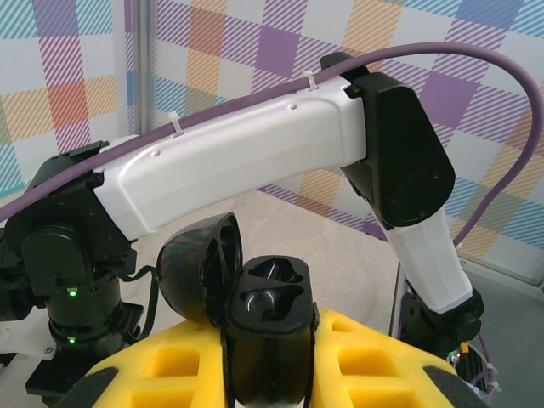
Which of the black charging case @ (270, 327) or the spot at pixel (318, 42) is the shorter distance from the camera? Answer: the black charging case @ (270, 327)
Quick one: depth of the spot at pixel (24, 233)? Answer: around 20.5 centimeters
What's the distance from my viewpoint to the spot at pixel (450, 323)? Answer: around 42.5 centimeters
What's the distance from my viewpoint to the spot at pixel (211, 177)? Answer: around 22.4 centimeters
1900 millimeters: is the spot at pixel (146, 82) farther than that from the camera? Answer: no
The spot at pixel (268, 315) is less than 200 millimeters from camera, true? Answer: yes
